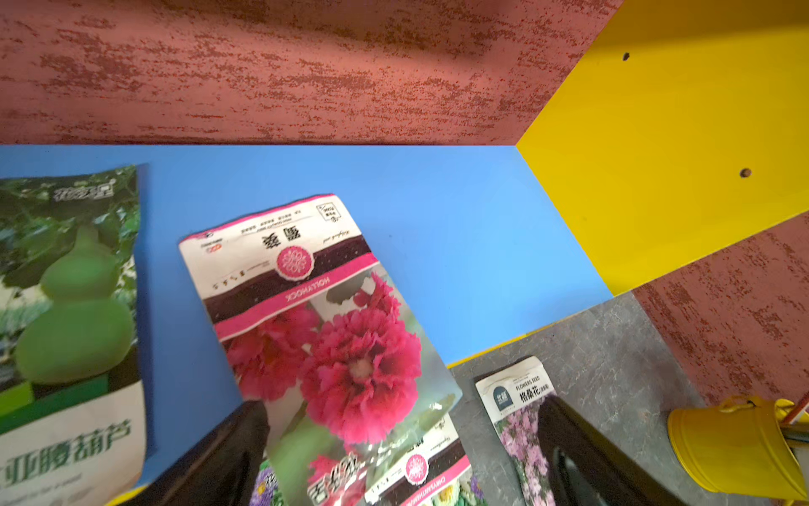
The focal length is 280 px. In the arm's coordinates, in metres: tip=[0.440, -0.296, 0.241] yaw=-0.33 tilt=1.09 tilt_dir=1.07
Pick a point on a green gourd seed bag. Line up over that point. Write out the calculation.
Green gourd seed bag: pixel (73, 307)
Where the gripper would land: (357, 429)
Error right in the picture: about -0.149 m
Error up in the picture: about 0.046 m
Picture right, in the arm's axes = (cos(yaw), sin(yaw)) = (cos(-0.33), sin(-0.33)) = (0.946, -0.324)
Picture up, in the arm's axes = (-sin(yaw), cos(yaw)) = (0.324, 0.946)
Move = error right * picture right + error up * picture up = -0.149 * (0.946, -0.324) + 0.046 * (0.324, 0.946) = (-0.126, 0.092) m
Goal = tip + move = (0.440, -0.296) + (-0.126, 0.092) = (0.314, -0.204) m
Length of the move = sqrt((-0.126)^2 + 0.092^2) = 0.156 m
Lined up to begin with (within 0.02 m)? 0.156 >= 0.02, so no
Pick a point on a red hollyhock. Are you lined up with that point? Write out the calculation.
Red hollyhock: pixel (350, 351)
Where the gripper would land: (357, 429)
Error right in the picture: about -0.008 m
Error up in the picture: about 0.039 m
Picture right, in the arm's axes = (cos(yaw), sin(yaw)) = (cos(-0.33), sin(-0.33)) = (0.946, -0.324)
Picture up, in the arm's axes = (-sin(yaw), cos(yaw)) = (0.324, 0.946)
Move = error right * picture right + error up * picture up = -0.008 * (0.946, -0.324) + 0.039 * (0.324, 0.946) = (0.005, 0.039) m
Goal = tip + move = (0.440, -0.296) + (0.005, 0.039) = (0.445, -0.257) m
Length of the move = sqrt(0.005^2 + 0.039^2) = 0.039 m
Lined up (within 0.02 m)? 0.039 >= 0.02, so no
